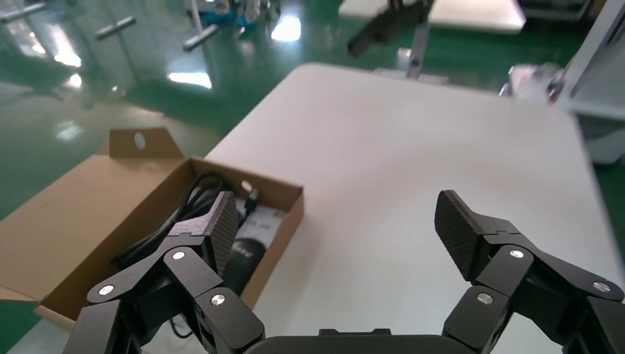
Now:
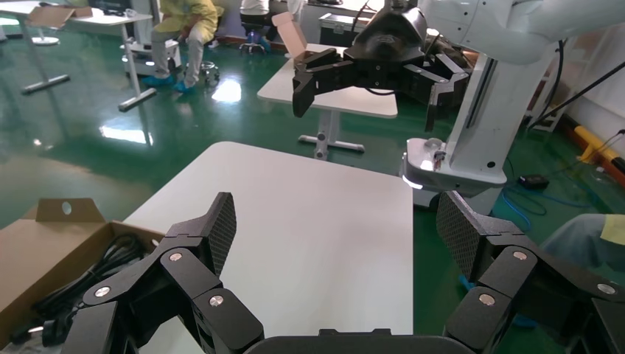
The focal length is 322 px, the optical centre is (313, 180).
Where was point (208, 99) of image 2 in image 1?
[269, 35]
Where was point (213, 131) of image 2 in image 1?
[277, 70]
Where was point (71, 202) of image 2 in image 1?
[143, 133]
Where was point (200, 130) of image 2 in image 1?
[263, 69]
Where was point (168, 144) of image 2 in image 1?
[232, 85]
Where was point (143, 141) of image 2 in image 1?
[207, 84]
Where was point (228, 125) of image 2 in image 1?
[293, 62]
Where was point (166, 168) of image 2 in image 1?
[233, 109]
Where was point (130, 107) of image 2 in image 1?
[193, 46]
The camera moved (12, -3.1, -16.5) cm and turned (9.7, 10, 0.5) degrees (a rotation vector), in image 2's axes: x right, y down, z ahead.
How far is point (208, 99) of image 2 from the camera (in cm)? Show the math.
Match in image 1: (269, 35)
Lens distortion: small
Without the rotation = (269, 35) rotated by (-9.7, -10, -0.5) degrees = (213, 93)
Disparity in y = 93 - 99 = -6 px, too small to triangulate
Estimated depth ~ 353.5 cm
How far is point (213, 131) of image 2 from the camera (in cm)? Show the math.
Match in image 1: (277, 70)
Lens distortion: small
Without the rotation = (277, 70) rotated by (-9.7, -10, -0.5) degrees = (220, 126)
Disparity in x = 220 - 213 = 7 px, too small to triangulate
Estimated depth ~ 287.1 cm
